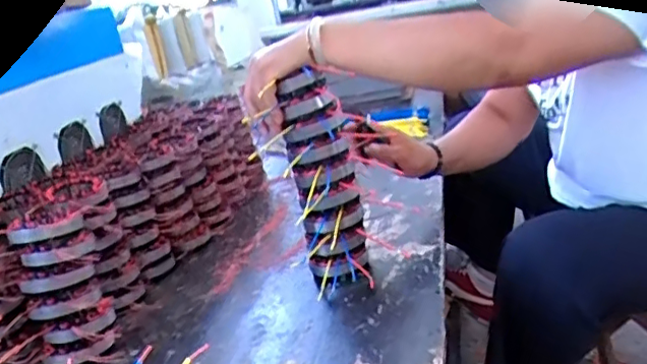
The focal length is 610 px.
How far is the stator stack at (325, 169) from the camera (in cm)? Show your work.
Edges: (302, 68), (339, 288)
Real span ≈ 29.9 cm
Span in pixels = √((339 - 302)² + (288 - 68)²) = 223 px
Depth = focal length · real span / span in pixels = 610 · 29.9 / 223 = 81.8 cm
